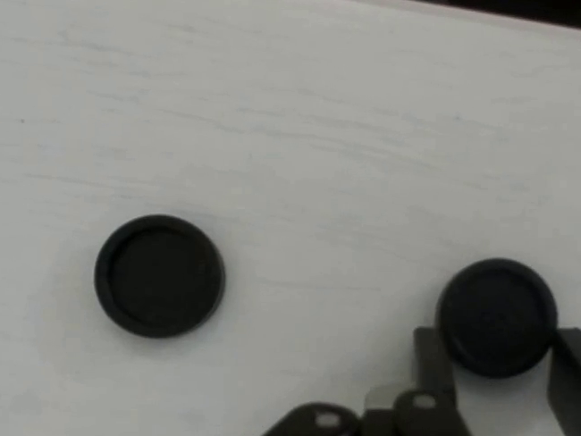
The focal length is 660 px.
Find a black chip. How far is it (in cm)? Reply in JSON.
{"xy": [160, 272], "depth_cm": 16.4}
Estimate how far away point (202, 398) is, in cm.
16.8
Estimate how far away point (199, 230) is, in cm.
17.0
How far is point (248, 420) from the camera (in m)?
0.168
